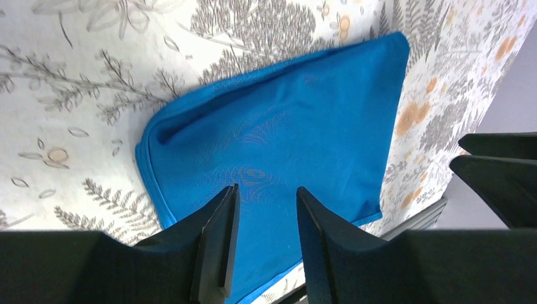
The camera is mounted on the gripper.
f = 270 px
Check whether the blue cloth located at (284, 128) sits less than 0.17m away from the jaw tips. Format: JSON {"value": true}
